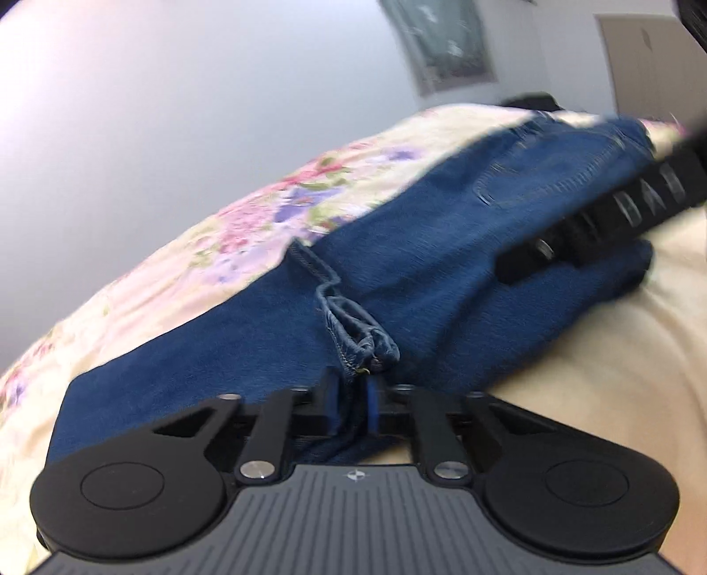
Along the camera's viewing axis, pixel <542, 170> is 27.3 cm out.
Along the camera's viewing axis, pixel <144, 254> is 151.9 cm out.
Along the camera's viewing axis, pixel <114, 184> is 131.1 cm out.
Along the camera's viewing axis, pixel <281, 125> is 156.7 cm out.
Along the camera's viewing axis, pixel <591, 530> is 3.5 cm out.
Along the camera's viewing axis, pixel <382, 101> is 173.0 cm out.
